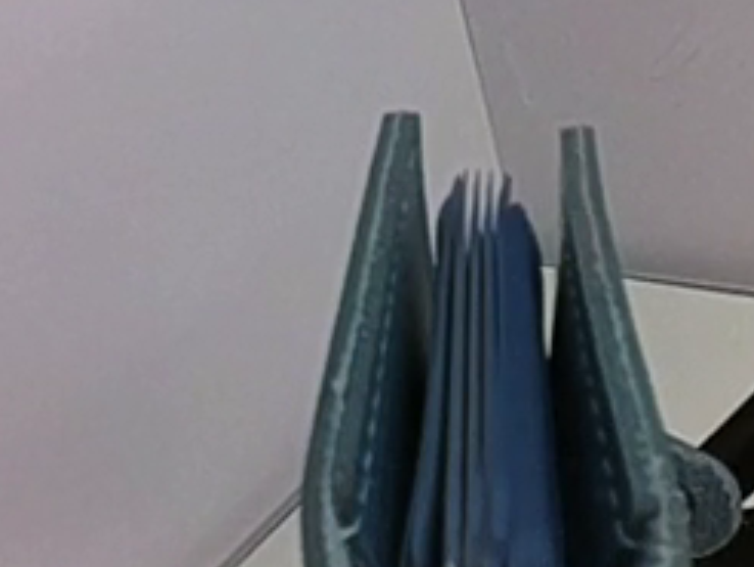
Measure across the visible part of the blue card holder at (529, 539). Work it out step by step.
True size ~ 2.4 cm
Edges: (301, 519), (691, 554)
Apparent size = sqrt((691 - 301)**2 + (554 - 519)**2) = 392 px
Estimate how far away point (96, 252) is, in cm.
66.1
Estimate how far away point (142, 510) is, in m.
0.699
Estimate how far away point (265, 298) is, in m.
0.789
